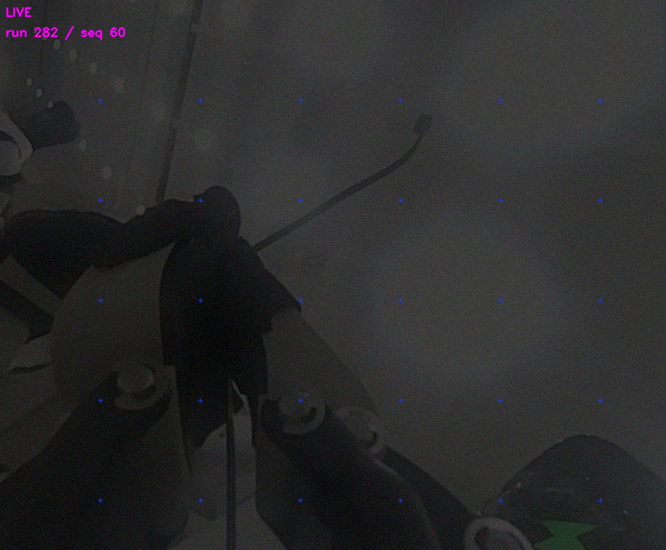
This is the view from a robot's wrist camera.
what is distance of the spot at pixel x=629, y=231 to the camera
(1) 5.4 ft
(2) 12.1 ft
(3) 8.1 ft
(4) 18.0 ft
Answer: (2) 12.1 ft
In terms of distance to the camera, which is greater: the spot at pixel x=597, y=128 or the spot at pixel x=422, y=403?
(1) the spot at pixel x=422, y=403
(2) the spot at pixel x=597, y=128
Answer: (1) the spot at pixel x=422, y=403
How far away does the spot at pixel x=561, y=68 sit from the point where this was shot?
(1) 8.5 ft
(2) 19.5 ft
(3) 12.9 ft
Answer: (3) 12.9 ft
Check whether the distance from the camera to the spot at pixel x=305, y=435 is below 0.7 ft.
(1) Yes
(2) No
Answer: (1) Yes
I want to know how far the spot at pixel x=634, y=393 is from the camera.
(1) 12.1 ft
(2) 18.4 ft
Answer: (1) 12.1 ft
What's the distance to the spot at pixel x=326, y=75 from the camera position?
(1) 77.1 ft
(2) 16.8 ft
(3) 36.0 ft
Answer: (2) 16.8 ft
